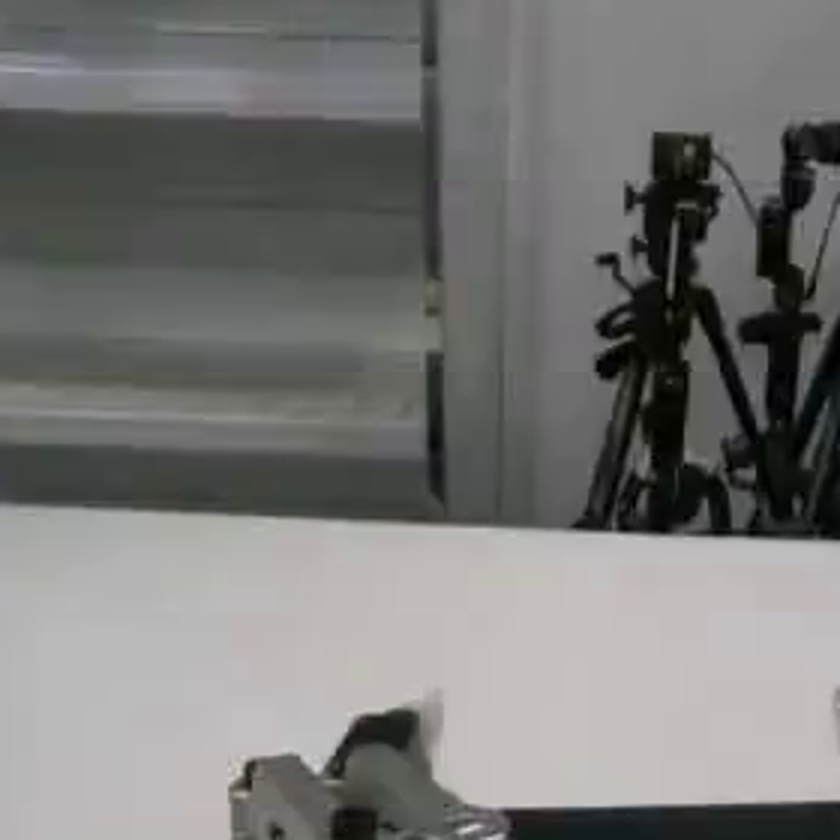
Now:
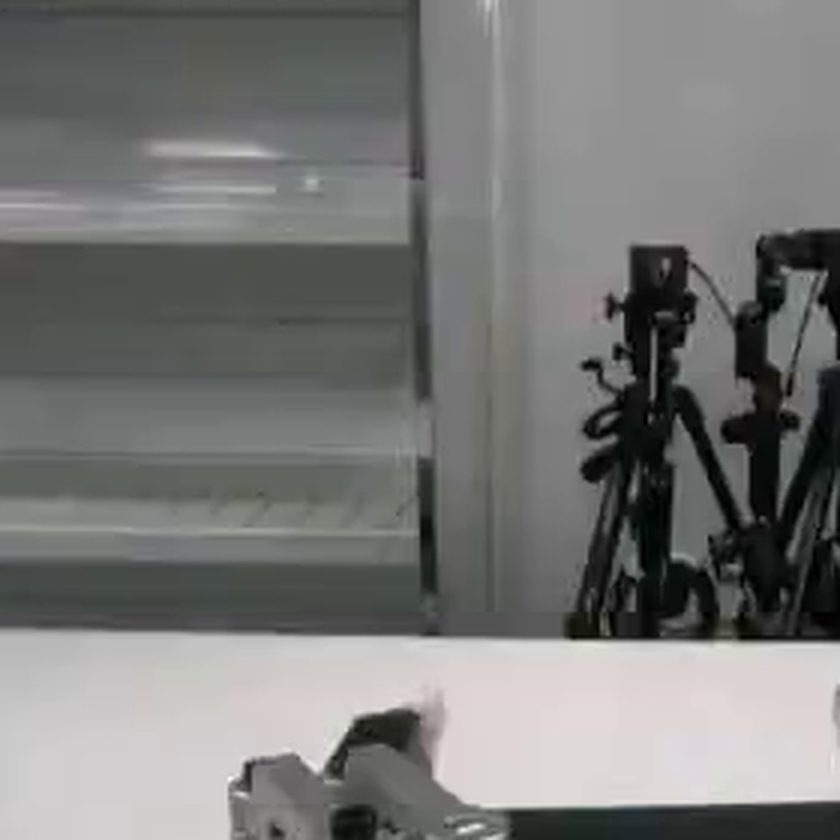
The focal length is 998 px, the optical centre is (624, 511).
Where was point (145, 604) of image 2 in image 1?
[151, 494]
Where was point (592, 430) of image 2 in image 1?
[606, 328]
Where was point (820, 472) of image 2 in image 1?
[839, 378]
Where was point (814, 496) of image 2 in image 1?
[832, 403]
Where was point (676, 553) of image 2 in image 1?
[689, 456]
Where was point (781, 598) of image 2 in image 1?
[794, 506]
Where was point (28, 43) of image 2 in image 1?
out of view
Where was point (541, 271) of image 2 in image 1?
[558, 161]
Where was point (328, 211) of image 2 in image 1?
[338, 87]
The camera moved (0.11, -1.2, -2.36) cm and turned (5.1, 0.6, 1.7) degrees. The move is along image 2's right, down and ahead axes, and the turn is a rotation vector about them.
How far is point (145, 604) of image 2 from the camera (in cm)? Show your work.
Match in image 1: (151, 494)
Lens distortion: small
Without the rotation = (151, 494) rotated by (-5.1, -0.6, -1.7) degrees = (138, 597)
Disparity in x = 138 - 145 = -7 px, too small to triangulate
Depth by eye ≈ 150.1 cm
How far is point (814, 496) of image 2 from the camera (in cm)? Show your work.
Match in image 1: (832, 403)
Lens distortion: small
Without the rotation = (832, 403) rotated by (-5.1, -0.6, -1.7) degrees = (818, 486)
Disparity in y = 486 - 496 = -10 px
Pixels from centre = 486 - 511 = -25 px
Depth = (focal length * move down - pixels from centre * move ahead) / disparity = (998 * (-1.2) - (-25) * (-2.36)) / (-10) = (-1197.6 - 59) / (-10) = -1256.6 / (-10) = 125.7 cm
